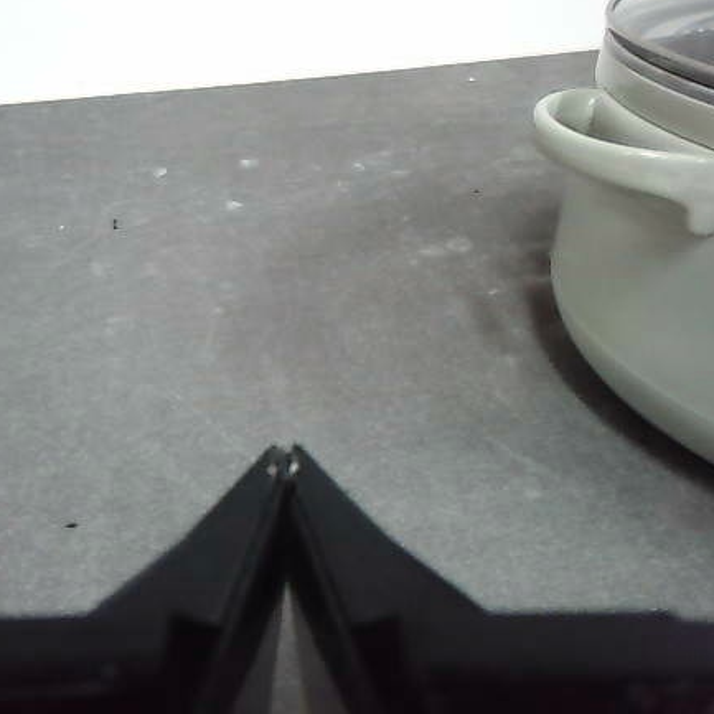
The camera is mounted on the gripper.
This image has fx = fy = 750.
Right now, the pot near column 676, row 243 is 17.2 cm from the gripper tips.
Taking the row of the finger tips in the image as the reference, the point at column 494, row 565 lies below it.
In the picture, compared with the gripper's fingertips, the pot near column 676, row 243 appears higher.
